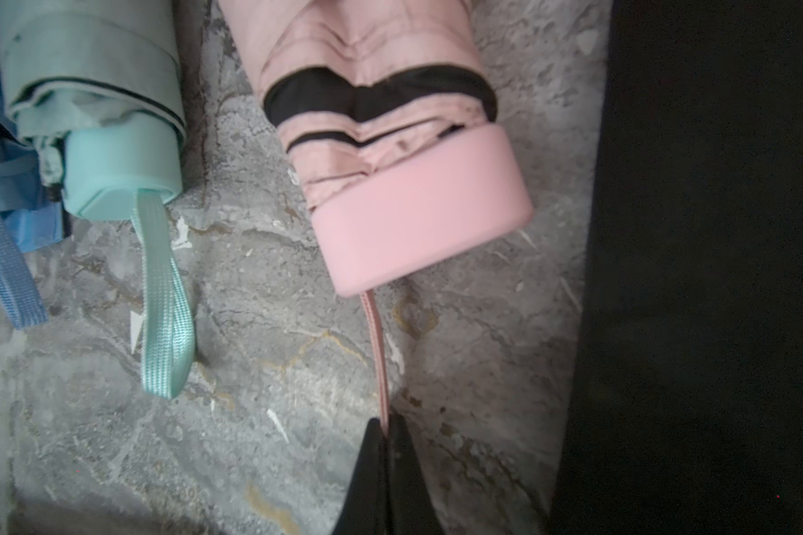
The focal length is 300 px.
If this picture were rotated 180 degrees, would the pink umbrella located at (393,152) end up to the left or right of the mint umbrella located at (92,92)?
Left.
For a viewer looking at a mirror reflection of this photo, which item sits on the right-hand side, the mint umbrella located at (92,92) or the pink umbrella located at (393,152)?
The mint umbrella.
